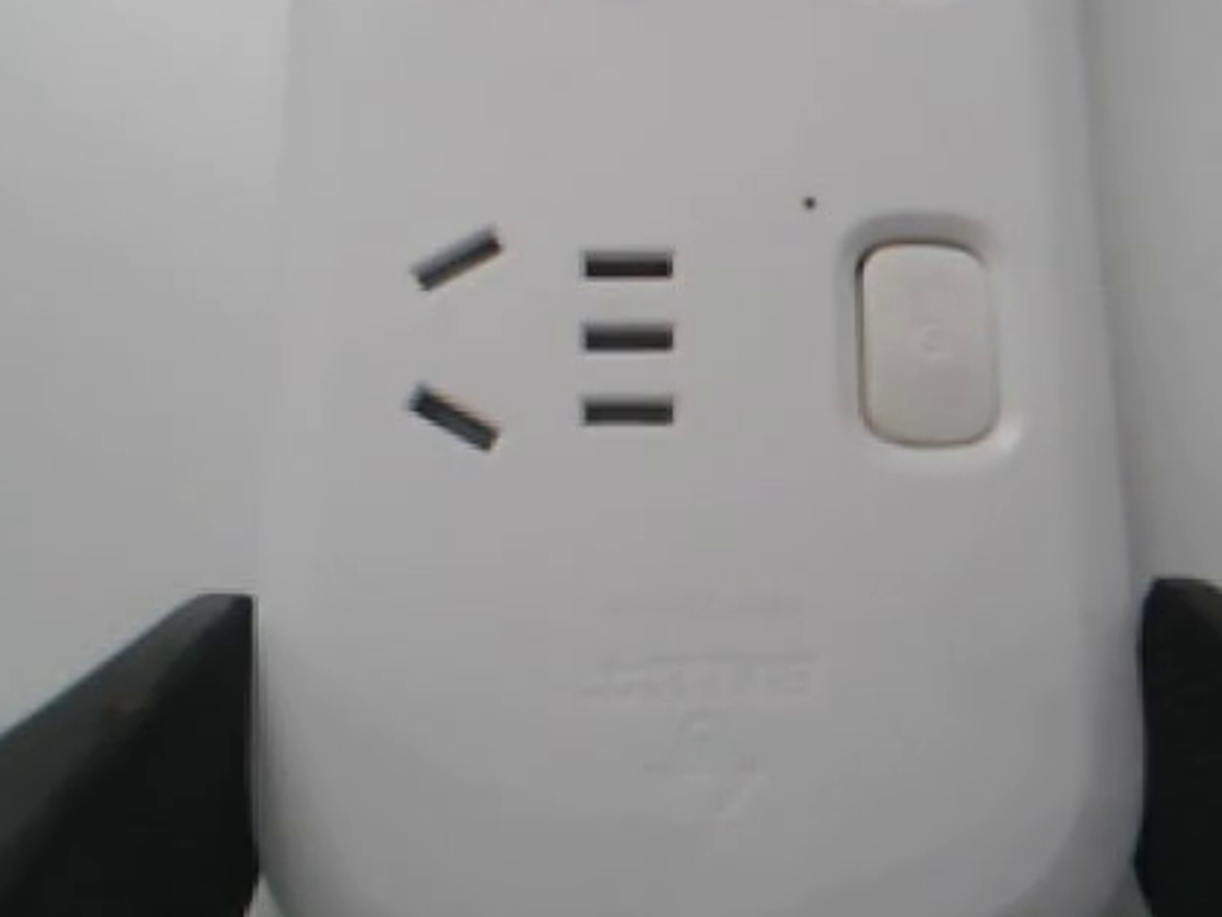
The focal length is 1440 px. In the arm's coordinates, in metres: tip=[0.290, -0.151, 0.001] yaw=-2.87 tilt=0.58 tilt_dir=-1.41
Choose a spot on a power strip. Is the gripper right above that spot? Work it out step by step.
Power strip: pixel (700, 609)
Where the gripper would land: (705, 752)
Error right in the picture ≈ -0.002 m
Error up in the picture ≈ 0.011 m
Picture right, in the arm's axes = (cos(yaw), sin(yaw)) = (cos(-2.87), sin(-2.87)) = (-0.963, -0.268)
Picture up, in the arm's axes = (-sin(yaw), cos(yaw)) = (0.268, -0.963)
Move = error right × picture right + error up × picture up = -0.002 × (-0.963, -0.268) + 0.011 × (0.268, -0.963) = (0.005, -0.010) m
Goal = tip + move = (0.290, -0.151) + (0.005, -0.010) = (0.295, -0.161) m
Distance to move = √(0.005² + (-0.010)²) = 0.011 m
Lined up (within 0.02 m)? 0.011 < 0.02, so yes
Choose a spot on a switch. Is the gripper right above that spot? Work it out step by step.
Switch: pixel (929, 342)
Where the gripper would land: (705, 752)
Error right in the picture ≈ 0.016 m
Error up in the picture ≈ 0.032 m
Picture right, in the arm's axes = (cos(yaw), sin(yaw)) = (cos(-2.87), sin(-2.87)) = (-0.963, -0.268)
Picture up, in the arm's axes = (-sin(yaw), cos(yaw)) = (0.268, -0.963)
Move = error right × picture right + error up × picture up = 0.016 × (-0.963, -0.268) + 0.032 × (0.268, -0.963) = (-0.007, -0.035) m
Goal = tip + move = (0.290, -0.151) + (-0.007, -0.035) = (0.283, -0.186) m
Distance to move = √((-0.007)² + (-0.035)²) = 0.036 m
Lined up (within 0.02 m)? 0.036 ≥ 0.02, so no
